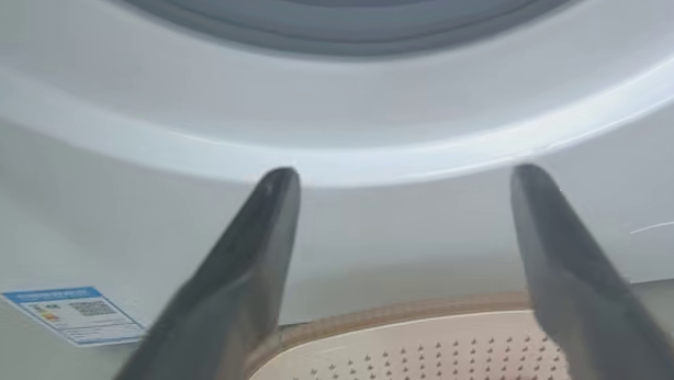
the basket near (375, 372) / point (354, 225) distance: 0.126 m
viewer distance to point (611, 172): 0.321 m
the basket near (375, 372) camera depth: 0.418 m
